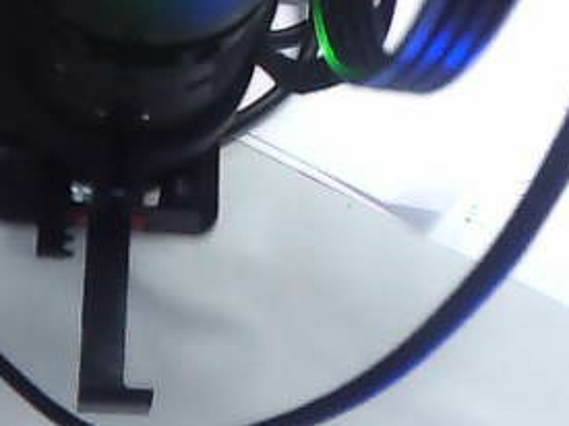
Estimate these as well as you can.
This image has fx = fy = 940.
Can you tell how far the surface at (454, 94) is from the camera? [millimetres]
365 millimetres

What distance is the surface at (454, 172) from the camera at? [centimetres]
34.7 centimetres

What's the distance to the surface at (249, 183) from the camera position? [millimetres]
343 millimetres

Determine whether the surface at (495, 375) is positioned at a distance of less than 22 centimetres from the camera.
no

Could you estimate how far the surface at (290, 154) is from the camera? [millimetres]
350 millimetres

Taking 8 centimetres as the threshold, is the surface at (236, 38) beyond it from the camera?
yes

